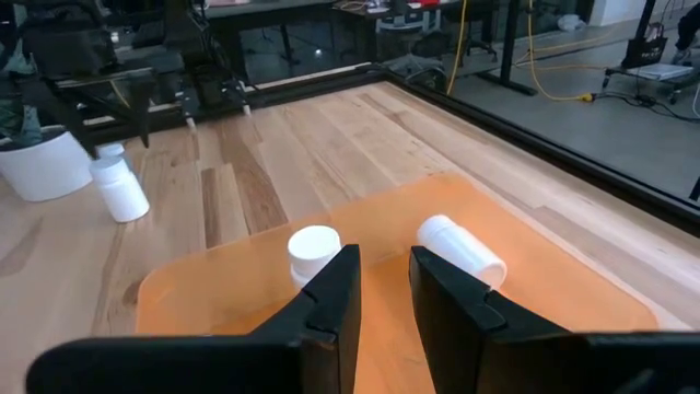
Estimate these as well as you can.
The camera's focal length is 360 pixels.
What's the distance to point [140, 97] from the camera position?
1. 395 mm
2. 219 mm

1. 395 mm

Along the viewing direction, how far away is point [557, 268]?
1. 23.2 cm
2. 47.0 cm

1. 23.2 cm

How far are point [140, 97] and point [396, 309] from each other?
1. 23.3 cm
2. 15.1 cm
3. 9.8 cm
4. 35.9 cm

4. 35.9 cm

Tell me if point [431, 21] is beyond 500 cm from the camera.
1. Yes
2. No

2. No

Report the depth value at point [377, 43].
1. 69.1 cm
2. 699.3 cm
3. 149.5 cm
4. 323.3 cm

4. 323.3 cm

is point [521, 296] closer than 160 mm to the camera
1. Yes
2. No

2. No

